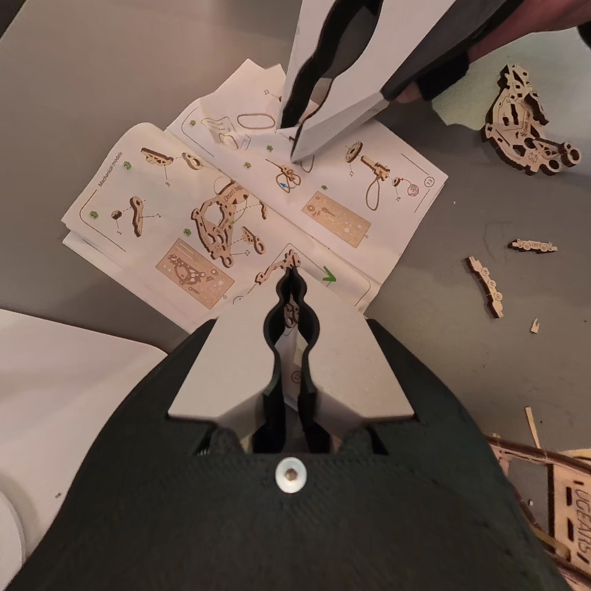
Q1. Guess how far the spot at 70,155 is from the lens.
A1. Close to 155mm.

Q2. What's the as-the-crow-flies distance from the spot at 582,316 to the spot at 339,171?
A2. It comes to 187mm.

Q3. Between the spot at 82,205 and the spot at 178,325, how far is it?
A3. roughly 92mm

Q4. Are the camera and the spot at 374,408 separated by more than 130mm?
A4. no

